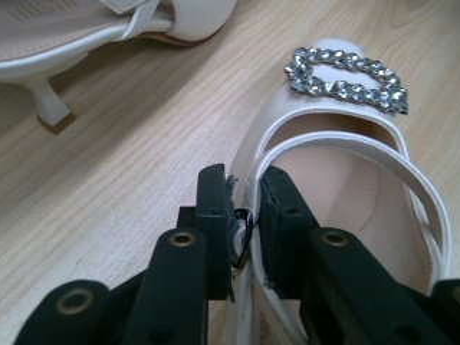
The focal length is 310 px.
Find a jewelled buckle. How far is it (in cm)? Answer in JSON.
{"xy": [387, 98], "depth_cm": 13.1}
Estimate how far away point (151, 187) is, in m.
0.164
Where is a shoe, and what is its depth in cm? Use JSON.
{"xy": [12, 40], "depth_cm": 11.3}
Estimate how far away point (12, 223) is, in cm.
15.1
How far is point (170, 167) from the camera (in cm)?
17.0
